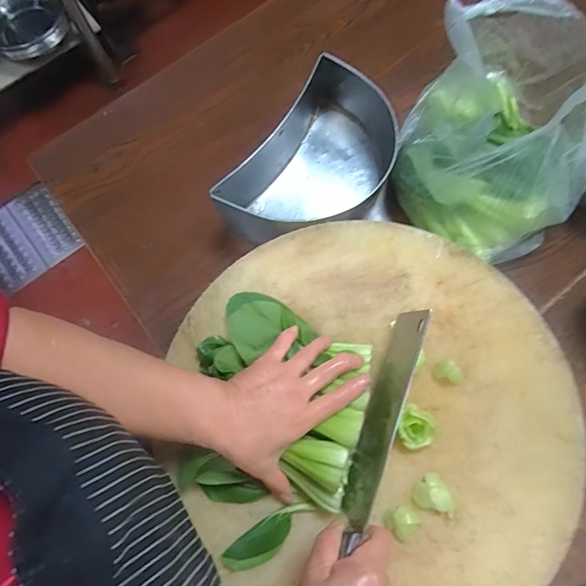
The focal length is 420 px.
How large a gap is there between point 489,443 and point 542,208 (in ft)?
0.80

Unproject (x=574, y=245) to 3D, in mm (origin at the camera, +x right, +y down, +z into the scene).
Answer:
(357, -60, 530)

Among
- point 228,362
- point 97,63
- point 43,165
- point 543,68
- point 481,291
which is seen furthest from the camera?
point 97,63

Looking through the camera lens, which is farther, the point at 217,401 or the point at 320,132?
the point at 320,132

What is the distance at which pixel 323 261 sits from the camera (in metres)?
0.44

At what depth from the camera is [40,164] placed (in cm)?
58.0

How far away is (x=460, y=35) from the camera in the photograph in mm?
399

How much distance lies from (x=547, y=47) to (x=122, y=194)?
53.0 centimetres

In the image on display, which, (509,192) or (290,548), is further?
(509,192)

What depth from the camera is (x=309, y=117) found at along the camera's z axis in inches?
22.34

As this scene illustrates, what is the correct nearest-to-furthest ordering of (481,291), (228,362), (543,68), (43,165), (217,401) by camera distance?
(217,401)
(228,362)
(481,291)
(543,68)
(43,165)

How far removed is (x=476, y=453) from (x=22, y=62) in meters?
1.46

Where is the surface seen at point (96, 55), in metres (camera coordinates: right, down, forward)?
(-0.604, -0.730, 1.283)

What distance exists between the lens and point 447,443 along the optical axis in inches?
15.79

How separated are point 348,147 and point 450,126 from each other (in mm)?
132

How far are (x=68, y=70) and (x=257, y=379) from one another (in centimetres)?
136.4

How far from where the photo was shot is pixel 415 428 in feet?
1.26

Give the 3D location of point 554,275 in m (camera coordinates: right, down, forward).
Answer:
(0.327, -0.021, 0.523)

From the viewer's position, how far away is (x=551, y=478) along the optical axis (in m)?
0.39

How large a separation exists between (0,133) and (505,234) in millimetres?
1536

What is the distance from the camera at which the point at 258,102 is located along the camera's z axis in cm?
59.4

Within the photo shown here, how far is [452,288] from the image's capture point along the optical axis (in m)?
0.44

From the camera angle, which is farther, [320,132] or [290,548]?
[320,132]
